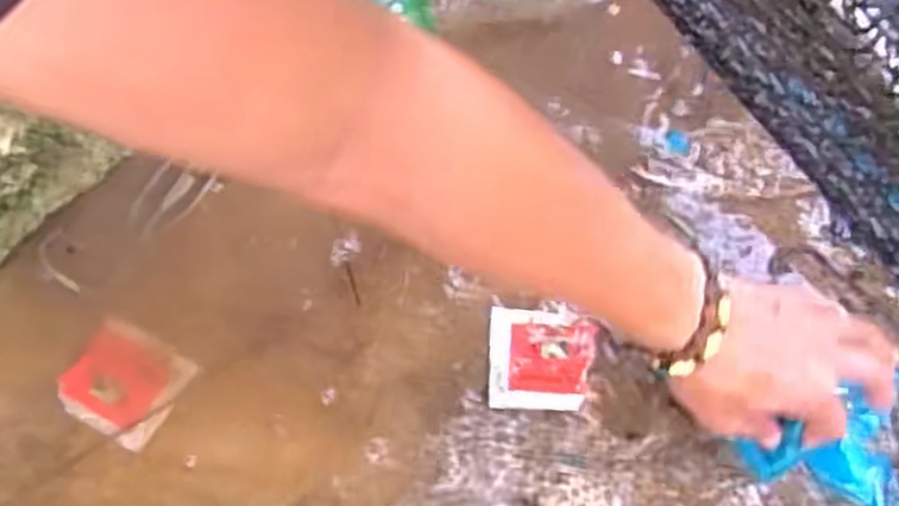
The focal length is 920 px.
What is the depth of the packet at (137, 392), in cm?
58.5
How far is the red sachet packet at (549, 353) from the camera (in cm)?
58.2
